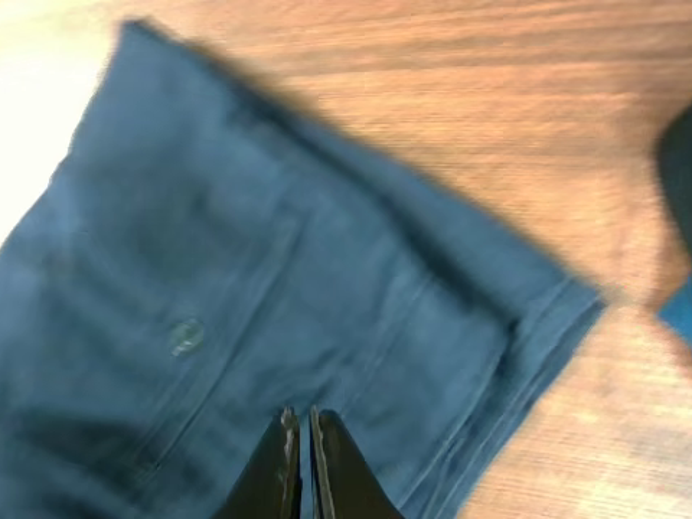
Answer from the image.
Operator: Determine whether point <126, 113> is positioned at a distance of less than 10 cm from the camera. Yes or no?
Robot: No
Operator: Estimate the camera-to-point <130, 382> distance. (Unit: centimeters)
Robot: Roughly 21.6 cm from the viewpoint.
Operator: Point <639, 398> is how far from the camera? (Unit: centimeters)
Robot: Depth: 19.1 cm.
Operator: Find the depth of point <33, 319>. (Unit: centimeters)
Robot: I'd say 22.0 cm.
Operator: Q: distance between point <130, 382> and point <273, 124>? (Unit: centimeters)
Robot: That's roughly 13.9 cm.
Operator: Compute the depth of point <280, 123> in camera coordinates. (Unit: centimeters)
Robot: Its depth is about 21.6 cm.
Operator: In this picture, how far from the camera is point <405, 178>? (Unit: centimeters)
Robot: About 20.7 cm from the camera.
